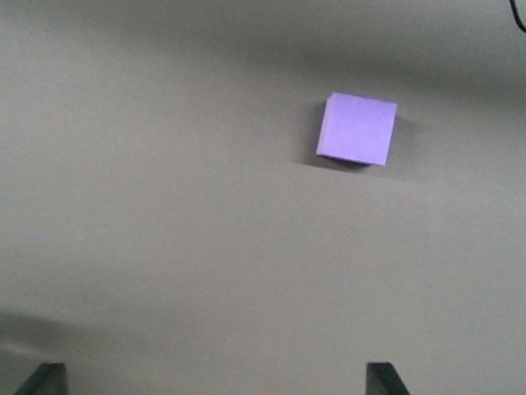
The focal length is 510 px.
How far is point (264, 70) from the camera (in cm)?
54.7
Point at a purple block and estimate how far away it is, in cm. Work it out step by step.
Location: (358, 125)
Edge pixels: (322, 122), (390, 135)
Size in the image = √((390 − 322)² + (135 − 122)²) = 69 px
Physical size ≈ 6.6 cm
Depth = focal length × physical size ÷ size in the image = 510 × 6.6 ÷ 69 = 48.8 cm
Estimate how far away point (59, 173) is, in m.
0.565
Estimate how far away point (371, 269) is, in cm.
55.3
